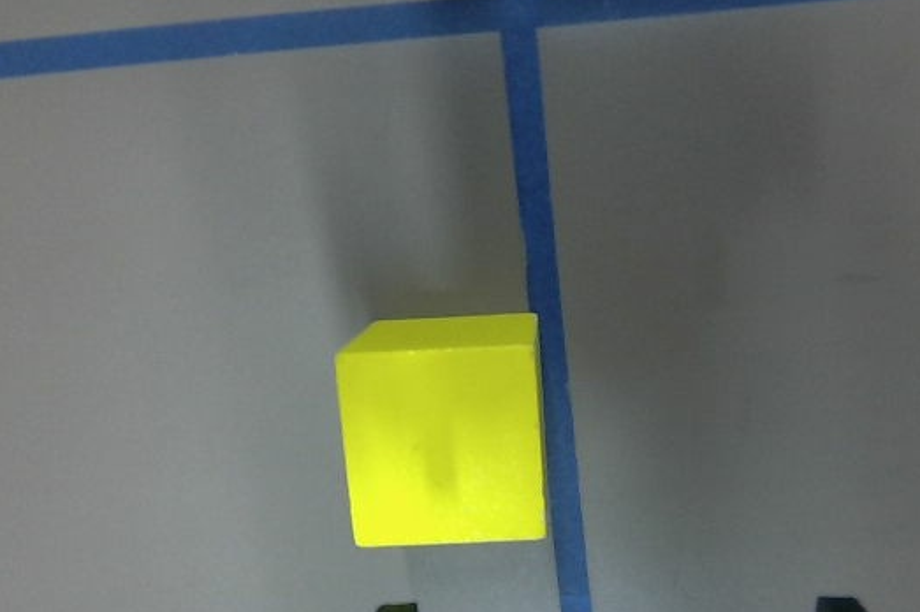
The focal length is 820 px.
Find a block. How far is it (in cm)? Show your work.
Location: (438, 391)
Edge pixels: (343, 436), (540, 425)
Apparent size = sqrt((540 - 343)^2 + (436 - 425)^2) = 197 px
Physical size ≈ 4.9 cm
Depth = focal length * physical size / apparent size = 820 * 4.9 / 197 = 20.4 cm
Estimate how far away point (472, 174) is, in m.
0.241
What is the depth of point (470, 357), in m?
0.201
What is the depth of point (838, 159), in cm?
24.2
